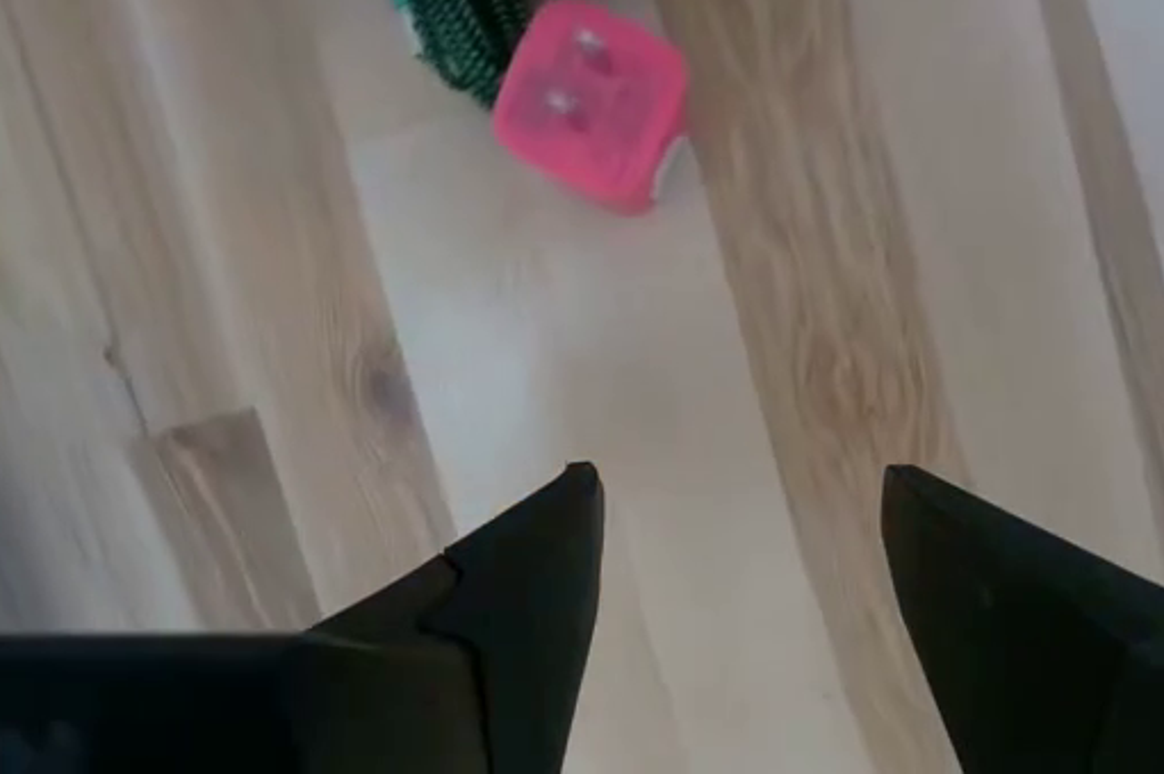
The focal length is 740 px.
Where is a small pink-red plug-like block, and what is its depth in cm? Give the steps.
Pixel: (593, 92)
Endpoints: (560, 181), (632, 23)
Apparent size = √((632 - 560)² + (181 - 23)²) = 174 px
True size ≈ 3.4 cm
Distance = focal length · true size / apparent size = 740 · 3.4 / 174 = 14.5 cm
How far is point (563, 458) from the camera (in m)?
0.193
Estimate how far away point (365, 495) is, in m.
0.195
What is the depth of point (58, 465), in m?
0.198
